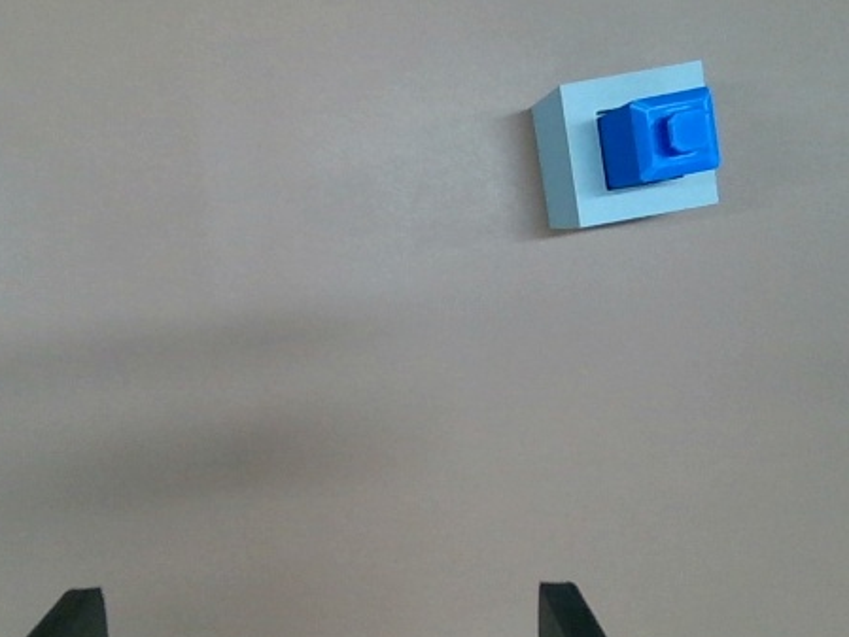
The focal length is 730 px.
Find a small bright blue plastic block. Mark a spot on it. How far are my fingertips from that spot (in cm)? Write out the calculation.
Where the fingertips would meet: at (329, 580), depth ≈ 15.5 cm
Small bright blue plastic block: at (658, 138), depth ≈ 42.4 cm
Ahead = object depth - fingertip depth = 42.4 - 15.5 = 26.9 cm
Right of the fingertips ≈ 17.5 cm
Down from the fingertips ≈ -16.5 cm
Straight-line distance = √(ahead² + right² + down²) = √(26.9² + 17.5² + (-16.5)²) = 36.1 cm
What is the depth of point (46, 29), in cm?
52.4
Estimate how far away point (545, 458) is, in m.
0.55
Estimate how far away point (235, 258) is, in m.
0.54
